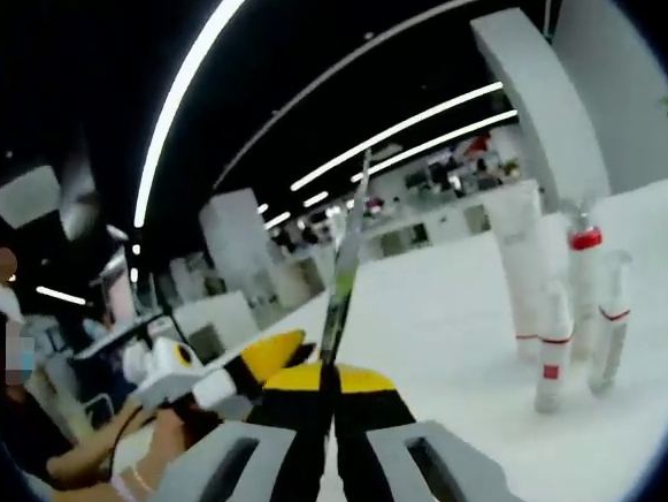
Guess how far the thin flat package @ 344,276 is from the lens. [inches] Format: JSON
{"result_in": 3.6}

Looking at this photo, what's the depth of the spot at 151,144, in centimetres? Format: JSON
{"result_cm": 187.1}

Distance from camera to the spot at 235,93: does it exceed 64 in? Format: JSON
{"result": true}

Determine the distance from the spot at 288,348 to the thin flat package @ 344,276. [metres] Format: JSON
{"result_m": 0.130}

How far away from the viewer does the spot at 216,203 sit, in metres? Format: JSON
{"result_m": 4.039}

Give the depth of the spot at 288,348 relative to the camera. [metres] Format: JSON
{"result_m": 0.191}

